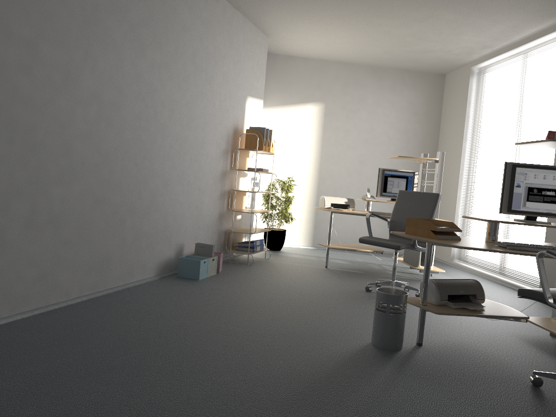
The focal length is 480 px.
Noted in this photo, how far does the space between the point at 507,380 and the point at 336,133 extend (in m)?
5.40

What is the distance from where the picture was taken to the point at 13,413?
1.96 metres

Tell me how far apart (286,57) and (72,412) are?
6.44 m

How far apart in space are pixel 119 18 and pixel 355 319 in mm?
2998

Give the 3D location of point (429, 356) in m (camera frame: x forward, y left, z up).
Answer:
(3.07, -0.96, -0.94)

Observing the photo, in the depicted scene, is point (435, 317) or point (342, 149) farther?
point (342, 149)

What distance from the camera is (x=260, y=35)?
640 centimetres

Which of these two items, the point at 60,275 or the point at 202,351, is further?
the point at 60,275

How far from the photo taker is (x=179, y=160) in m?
4.82

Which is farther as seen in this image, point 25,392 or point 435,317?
point 435,317

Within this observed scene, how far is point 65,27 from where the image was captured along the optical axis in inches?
129

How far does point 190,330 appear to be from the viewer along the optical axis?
3.18 m

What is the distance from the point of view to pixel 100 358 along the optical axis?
2.59 m

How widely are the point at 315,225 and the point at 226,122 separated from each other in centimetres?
271

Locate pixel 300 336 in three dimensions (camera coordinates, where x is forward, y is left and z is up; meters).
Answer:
(3.25, -0.15, -0.86)

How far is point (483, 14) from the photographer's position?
515cm

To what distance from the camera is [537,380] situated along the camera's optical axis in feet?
8.88

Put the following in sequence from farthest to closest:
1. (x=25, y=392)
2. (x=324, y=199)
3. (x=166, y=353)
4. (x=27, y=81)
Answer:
(x=324, y=199), (x=27, y=81), (x=166, y=353), (x=25, y=392)

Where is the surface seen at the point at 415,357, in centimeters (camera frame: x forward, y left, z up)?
(303, -86, -94)

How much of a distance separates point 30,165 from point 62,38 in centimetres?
90

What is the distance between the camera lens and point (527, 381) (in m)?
2.79

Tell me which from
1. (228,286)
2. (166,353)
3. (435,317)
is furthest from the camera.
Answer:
(228,286)

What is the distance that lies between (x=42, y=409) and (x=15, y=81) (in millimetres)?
1972
